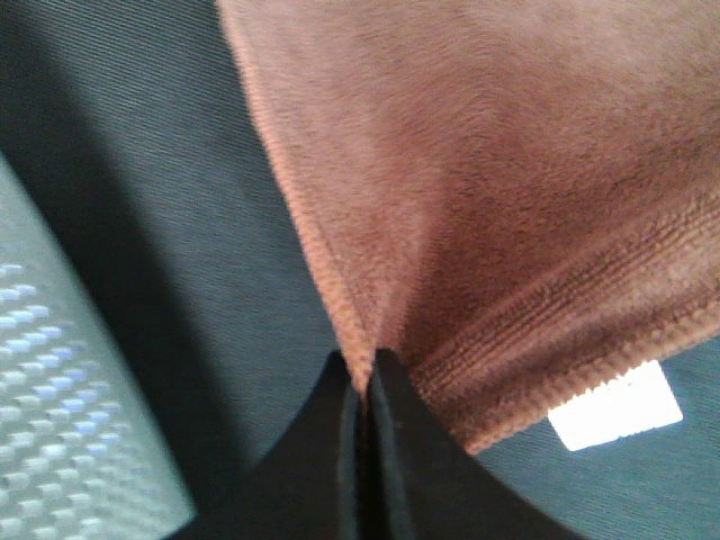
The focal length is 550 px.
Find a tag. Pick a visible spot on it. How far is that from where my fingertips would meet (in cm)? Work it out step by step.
Where the fingertips would meet: pixel (357, 391), depth ≈ 12.1 cm
Tag: pixel (615, 407), depth ≈ 25.9 cm
Ahead = object depth − fingertip depth = 25.9 − 12.1 = 13.8 cm
Right of the fingertips ≈ 12.0 cm
Down from the fingertips ≈ 4.4 cm
Straight-line distance = √(ahead² + right² + down²) = √(13.8² + 12.0² + 4.4²) = 18.8 cm
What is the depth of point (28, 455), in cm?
23.7
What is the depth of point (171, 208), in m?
0.27
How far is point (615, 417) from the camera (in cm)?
26.0
